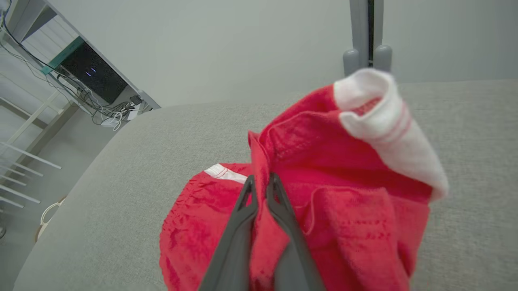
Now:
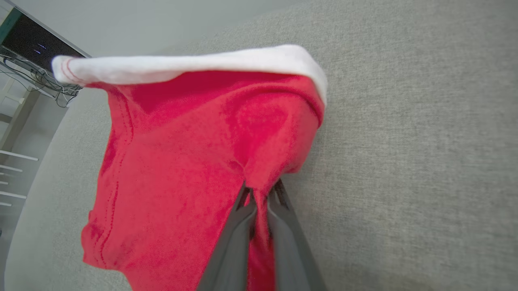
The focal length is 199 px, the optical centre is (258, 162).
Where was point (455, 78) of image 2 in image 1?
[481, 192]
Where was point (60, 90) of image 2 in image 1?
[98, 109]
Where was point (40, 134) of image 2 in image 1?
[69, 145]
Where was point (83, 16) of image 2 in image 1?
[141, 57]
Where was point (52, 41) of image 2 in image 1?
[104, 68]
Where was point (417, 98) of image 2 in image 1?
[448, 204]
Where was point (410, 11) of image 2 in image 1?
[441, 122]
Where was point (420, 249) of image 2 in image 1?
out of view
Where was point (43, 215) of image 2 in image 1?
[73, 236]
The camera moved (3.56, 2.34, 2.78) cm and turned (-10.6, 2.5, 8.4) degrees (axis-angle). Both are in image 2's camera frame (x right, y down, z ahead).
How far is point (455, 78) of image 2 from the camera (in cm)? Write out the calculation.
Match in image 1: (481, 192)
Lens distortion: too large to triangulate
Depth ≈ 11.4 cm
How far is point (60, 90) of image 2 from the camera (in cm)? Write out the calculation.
Match in image 1: (98, 109)
Lens distortion: too large to triangulate
Depth ≈ 144.7 cm
